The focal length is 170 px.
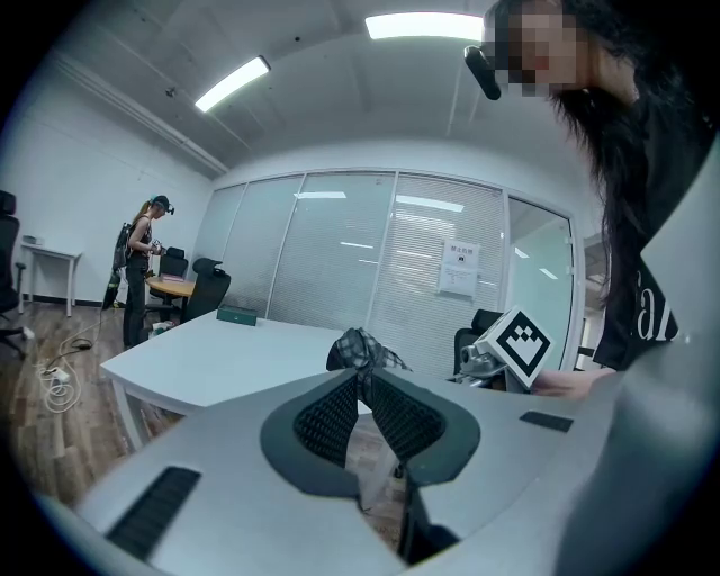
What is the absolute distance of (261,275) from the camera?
1.74m

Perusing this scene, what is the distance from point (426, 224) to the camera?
1.39 metres

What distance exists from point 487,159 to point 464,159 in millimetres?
278

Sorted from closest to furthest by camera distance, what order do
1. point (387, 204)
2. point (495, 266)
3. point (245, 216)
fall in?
point (495, 266), point (387, 204), point (245, 216)

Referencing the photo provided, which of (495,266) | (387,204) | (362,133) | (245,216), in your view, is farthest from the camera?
(245,216)

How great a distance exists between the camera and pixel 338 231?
5.160 ft

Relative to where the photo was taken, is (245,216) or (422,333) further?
(245,216)

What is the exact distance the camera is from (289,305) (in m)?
1.61

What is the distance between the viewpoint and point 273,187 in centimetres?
185.0

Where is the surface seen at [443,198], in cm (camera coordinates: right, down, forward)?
(76.1, -82.5, 137.0)

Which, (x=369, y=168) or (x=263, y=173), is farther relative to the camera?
(x=263, y=173)

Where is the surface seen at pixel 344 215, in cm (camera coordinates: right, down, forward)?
(-15.9, -70.7, 157.3)

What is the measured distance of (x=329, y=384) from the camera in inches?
3.48

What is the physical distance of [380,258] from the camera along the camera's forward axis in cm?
145.3

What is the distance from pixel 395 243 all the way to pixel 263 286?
144.0cm

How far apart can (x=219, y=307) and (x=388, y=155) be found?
203.0 centimetres

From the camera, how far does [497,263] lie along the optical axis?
1212 millimetres

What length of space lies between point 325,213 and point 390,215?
65.9cm

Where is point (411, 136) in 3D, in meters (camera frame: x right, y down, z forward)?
(0.560, -1.700, 1.490)

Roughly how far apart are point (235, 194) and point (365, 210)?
212.5 centimetres

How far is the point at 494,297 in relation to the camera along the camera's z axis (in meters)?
1.20

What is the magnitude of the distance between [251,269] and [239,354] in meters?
1.55

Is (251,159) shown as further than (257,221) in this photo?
Yes
